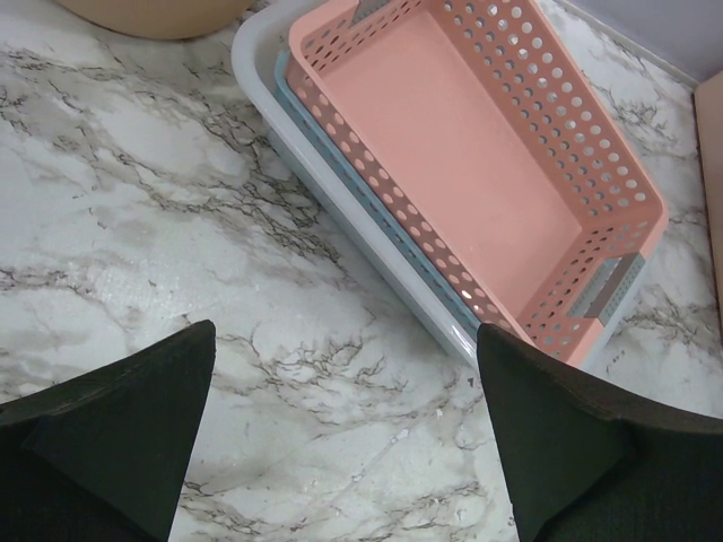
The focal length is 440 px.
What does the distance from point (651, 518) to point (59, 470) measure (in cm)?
9.3

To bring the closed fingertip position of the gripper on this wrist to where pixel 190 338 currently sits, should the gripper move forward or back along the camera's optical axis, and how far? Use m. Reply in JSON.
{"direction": "back", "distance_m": 0.020}

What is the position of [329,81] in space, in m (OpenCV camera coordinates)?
(-0.029, -0.158, 0.357)

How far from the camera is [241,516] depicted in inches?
12.92

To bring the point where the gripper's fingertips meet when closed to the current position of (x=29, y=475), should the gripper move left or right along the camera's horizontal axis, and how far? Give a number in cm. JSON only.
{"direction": "left", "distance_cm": 4.5}

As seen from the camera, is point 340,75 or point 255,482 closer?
point 255,482

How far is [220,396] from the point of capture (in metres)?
0.34

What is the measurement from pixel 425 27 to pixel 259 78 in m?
0.21

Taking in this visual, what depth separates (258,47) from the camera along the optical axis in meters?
0.27

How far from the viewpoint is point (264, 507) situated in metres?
0.34

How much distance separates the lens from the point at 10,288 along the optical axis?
291mm

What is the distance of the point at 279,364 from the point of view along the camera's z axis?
35.7cm

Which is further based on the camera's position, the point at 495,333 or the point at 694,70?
the point at 694,70

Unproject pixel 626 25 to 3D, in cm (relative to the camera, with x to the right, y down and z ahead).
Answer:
(36.6, -35.2, 61.4)

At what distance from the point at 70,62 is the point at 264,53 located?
0.16 m

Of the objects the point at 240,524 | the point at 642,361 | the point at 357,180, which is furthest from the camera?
the point at 642,361

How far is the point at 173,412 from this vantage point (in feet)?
0.38

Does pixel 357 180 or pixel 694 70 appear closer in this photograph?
pixel 357 180

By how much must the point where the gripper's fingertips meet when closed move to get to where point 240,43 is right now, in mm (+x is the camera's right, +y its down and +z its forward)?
(-71, -163, 122)

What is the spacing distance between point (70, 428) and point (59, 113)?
32.9 centimetres

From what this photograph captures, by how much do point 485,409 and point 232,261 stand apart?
0.905ft

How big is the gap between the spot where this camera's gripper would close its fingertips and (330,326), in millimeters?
232

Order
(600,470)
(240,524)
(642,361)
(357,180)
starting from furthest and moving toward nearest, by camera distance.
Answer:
(642,361) → (240,524) → (357,180) → (600,470)

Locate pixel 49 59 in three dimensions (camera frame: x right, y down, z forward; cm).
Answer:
(-23.1, -15.9, 31.9)

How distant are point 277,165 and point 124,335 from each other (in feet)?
0.59

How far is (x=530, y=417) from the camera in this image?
0.10m

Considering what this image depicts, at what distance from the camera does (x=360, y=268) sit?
398mm
